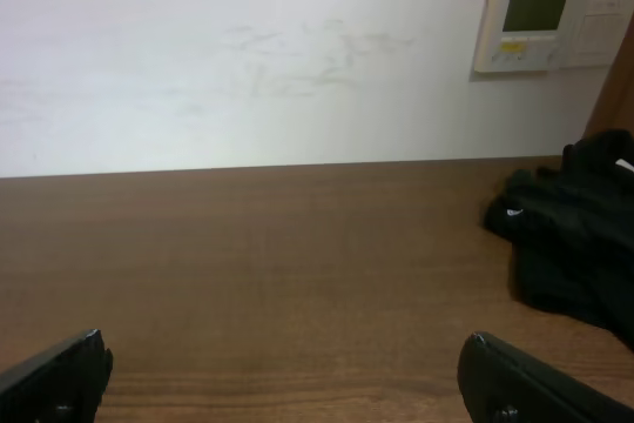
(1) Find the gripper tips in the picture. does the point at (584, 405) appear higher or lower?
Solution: lower
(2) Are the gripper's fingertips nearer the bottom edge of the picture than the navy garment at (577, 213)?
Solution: yes
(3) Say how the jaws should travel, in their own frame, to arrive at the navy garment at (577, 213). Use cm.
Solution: 31.4 right, 10.0 down, 29.9 forward
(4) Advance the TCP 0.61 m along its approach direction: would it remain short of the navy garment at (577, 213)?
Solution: no
